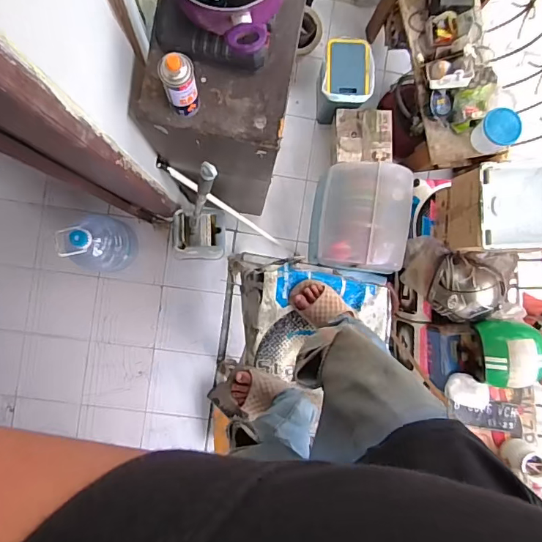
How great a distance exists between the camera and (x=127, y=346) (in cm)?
207.0

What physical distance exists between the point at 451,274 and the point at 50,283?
5.655 feet

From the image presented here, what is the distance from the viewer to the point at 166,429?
2077 mm

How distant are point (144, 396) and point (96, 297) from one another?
501mm

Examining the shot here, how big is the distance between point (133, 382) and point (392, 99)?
1775 mm

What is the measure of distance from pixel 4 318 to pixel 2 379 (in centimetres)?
27.7

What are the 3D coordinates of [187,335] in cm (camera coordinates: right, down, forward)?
(-38.3, 29.2, 207.1)

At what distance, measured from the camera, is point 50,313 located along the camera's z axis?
207.2 cm

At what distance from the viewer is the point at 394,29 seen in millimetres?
1973

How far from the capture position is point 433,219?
1.825 meters

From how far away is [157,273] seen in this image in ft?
6.786

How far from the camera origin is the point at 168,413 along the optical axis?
2.071m

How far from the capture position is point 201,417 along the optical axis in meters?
2.063

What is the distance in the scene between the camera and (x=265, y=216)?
2162 mm

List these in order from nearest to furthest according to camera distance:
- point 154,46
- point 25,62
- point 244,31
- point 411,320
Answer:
point 25,62
point 244,31
point 154,46
point 411,320

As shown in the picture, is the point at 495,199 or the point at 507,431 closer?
the point at 495,199

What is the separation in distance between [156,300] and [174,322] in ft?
0.429

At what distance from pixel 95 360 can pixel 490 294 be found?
1.674 metres

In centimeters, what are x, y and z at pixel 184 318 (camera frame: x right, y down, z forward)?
(-39.7, 21.6, 207.6)

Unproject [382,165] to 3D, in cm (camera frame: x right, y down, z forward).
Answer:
(43.3, -41.0, 175.9)

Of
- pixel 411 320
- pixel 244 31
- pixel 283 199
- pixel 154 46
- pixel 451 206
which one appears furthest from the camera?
pixel 283 199

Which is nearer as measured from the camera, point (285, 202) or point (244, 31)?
point (244, 31)

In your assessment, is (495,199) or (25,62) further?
(495,199)
